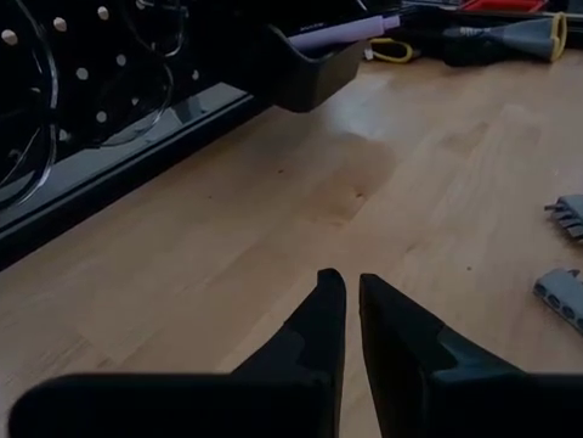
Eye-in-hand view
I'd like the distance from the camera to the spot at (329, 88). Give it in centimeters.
27.6 cm or so.

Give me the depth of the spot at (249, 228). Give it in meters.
Somewhere near 0.273 m.

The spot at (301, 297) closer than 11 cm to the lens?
no

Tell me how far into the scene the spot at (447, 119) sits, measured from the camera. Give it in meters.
About 0.365 m.

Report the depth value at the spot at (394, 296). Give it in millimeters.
That's 87 mm.

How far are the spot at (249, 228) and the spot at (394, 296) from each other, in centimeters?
About 19.3 cm, straight-line.

